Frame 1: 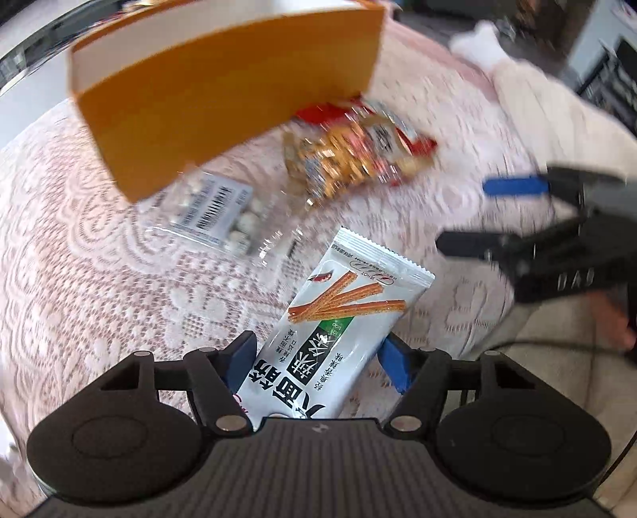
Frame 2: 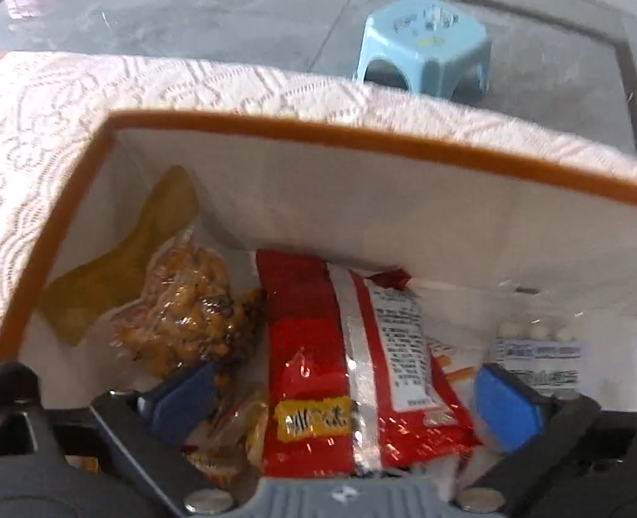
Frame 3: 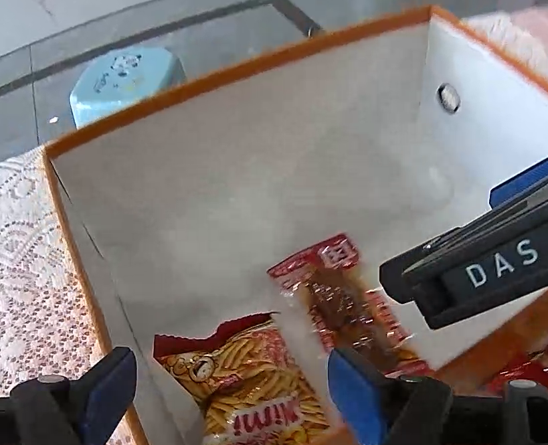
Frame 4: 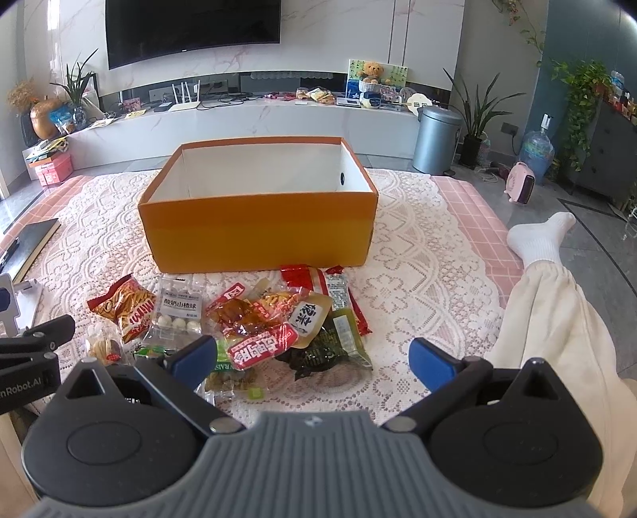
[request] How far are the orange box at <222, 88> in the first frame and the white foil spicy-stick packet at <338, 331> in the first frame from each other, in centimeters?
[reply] about 17.9 cm
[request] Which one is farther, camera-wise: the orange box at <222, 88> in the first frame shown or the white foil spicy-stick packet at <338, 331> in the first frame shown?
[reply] the orange box
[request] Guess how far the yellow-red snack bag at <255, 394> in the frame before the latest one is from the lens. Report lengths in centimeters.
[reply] about 22.6 cm
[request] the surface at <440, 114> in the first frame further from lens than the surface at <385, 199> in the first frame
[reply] yes
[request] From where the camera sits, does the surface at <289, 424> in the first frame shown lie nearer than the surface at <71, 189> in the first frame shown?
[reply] yes
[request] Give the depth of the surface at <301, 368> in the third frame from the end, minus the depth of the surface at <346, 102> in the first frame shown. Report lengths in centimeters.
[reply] -8.1 cm
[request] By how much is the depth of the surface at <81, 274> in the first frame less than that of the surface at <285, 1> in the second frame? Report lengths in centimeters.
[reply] 89.4 cm
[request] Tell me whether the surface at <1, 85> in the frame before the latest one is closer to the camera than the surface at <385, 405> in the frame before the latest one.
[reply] no
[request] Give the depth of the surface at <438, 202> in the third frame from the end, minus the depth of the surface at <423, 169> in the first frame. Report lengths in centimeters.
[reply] -7.2 cm
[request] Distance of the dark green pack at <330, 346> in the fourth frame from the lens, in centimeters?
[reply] about 28.8 cm
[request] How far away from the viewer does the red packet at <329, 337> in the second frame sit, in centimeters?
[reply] about 18.0 cm
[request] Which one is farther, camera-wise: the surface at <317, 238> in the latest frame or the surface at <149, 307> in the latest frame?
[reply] the surface at <317, 238> in the latest frame
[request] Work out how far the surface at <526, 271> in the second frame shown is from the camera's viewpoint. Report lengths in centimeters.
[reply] about 19.6 cm
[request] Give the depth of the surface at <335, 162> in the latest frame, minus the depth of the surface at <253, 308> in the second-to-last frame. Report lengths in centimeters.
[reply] 19.7 cm
